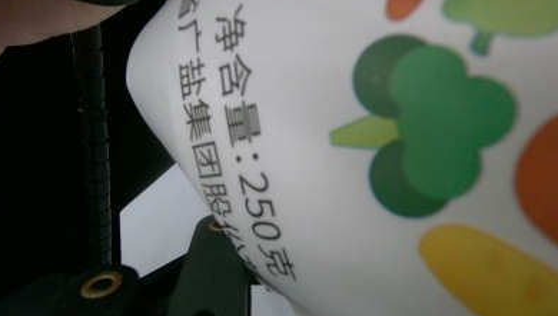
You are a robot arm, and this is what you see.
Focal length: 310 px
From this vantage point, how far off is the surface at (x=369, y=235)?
5.4cm

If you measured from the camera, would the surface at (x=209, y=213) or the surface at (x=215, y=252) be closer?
the surface at (x=215, y=252)

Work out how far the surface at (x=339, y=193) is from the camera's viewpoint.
5.5cm

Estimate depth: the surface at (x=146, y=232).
34.3cm

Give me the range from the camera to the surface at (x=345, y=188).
5.4cm

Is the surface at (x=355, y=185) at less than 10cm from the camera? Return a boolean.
true

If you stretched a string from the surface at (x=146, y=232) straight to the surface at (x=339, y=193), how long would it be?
33.5cm

